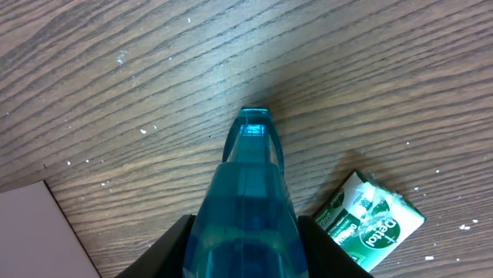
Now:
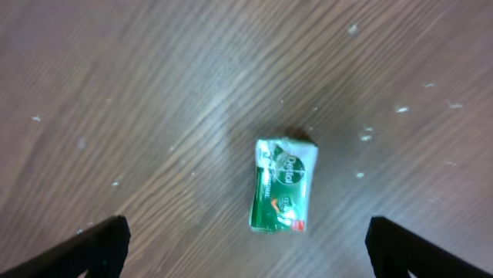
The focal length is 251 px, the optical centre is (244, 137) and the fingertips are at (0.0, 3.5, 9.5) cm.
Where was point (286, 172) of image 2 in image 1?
[374, 233]
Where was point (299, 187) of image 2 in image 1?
[375, 252]
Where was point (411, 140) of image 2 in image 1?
out of view
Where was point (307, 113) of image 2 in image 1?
[426, 170]
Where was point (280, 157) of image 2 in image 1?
[379, 215]
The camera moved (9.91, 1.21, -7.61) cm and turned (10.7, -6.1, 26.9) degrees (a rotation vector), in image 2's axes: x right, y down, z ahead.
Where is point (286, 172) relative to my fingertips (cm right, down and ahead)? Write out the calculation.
In image 1: (374, 233)
Lens distortion: small
Corrected for the turn = (374, 233) rotated by (-10.7, 6.1, -26.9) degrees = (467, 210)
Disparity in x = 467 - 286 = 181 px
Pixels from centre = 467 - 244 = 223 px
Depth = (focal length * move right - pixels from centre * move ahead) / disparity = (251 * 9.91 - 223 * (-7.61)) / 181 = (2487.41 - (-1697.03)) / 181 = 4184.44 / 181 = 23.1 cm
Right of the camera = (x - centre x) * depth / focal length = (286 - 244) * 23.1 / 251 = 3.9 cm
Down from the camera = (y - centre y) * depth / focal length = (172 - 137) * 23.1 / 251 = 3.2 cm
From the fingertips = (right, down, depth) - fingertips = (3.9, 3.2, 23.1) - (0.0, 3.5, 9.5) = (3.9, -0.3, 13.6) cm
Between the fingers? no
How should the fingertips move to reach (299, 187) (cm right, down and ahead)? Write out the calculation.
In image 1: (375, 252)
Lens distortion: small
Corrected for the turn = (375, 252) rotated by (-10.7, 6.1, -26.9) degrees = (482, 230)
Disparity in x = 482 - 299 = 183 px
Pixels from centre = 482 - 244 = 238 px
Depth = (focal length * move right - pixels from centre * move ahead) / disparity = (251 * 9.91 - 238 * (-7.61)) / 183 = (2487.41 - (-1811.18)) / 183 = 4298.59 / 183 = 23.5 cm
Right of the camera = (x - centre x) * depth / focal length = (299 - 244) * 23.5 / 251 = 5.1 cm
Down from the camera = (y - centre y) * depth / focal length = (187 - 137) * 23.5 / 251 = 4.7 cm
From the fingertips = (right, down, depth) - fingertips = (5.1, 4.7, 23.5) - (0.0, 3.5, 9.5) = (5.1, 1.2, 14.0) cm
Between the fingers? no
